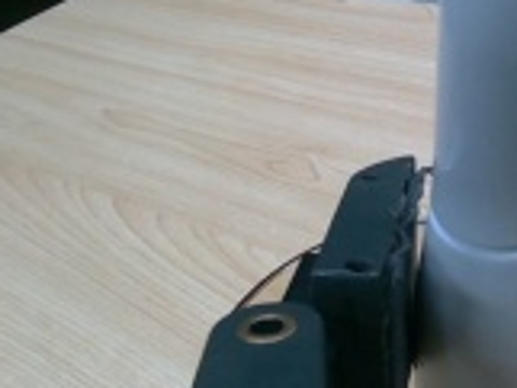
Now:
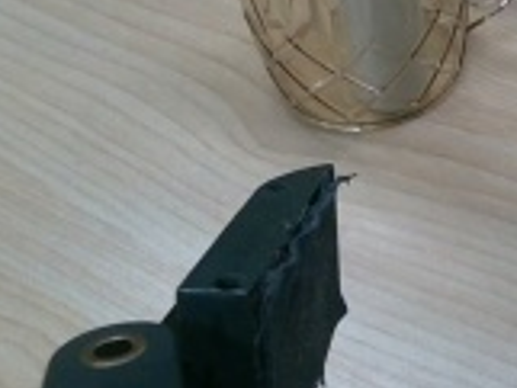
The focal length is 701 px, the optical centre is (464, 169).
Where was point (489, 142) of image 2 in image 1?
out of view
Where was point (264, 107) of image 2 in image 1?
out of view
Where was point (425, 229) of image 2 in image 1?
out of view
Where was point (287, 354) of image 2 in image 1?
on the gripper
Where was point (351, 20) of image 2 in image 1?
out of view
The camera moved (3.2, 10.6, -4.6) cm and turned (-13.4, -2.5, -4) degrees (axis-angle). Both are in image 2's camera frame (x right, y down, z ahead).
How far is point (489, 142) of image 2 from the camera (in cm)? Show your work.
In image 1: out of view, so can't triangulate
Estimated depth ≈ 22.7 cm
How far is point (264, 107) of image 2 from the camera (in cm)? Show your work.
In image 1: out of view, so can't triangulate
Estimated depth ≈ 24.3 cm
